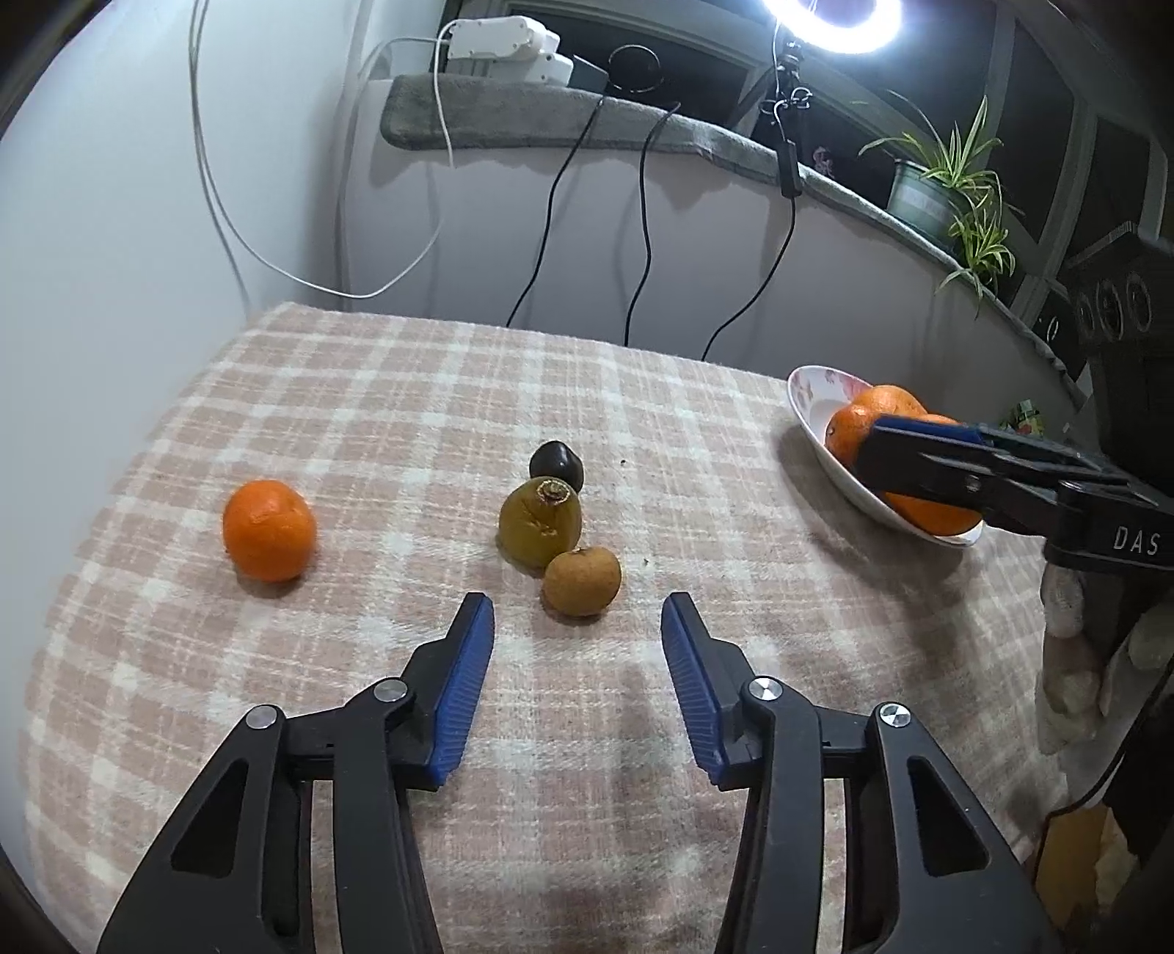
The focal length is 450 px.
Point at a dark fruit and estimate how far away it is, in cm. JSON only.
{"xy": [552, 459], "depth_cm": 18.9}
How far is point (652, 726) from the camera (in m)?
0.133
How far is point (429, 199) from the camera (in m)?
0.372
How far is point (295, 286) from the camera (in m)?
0.324
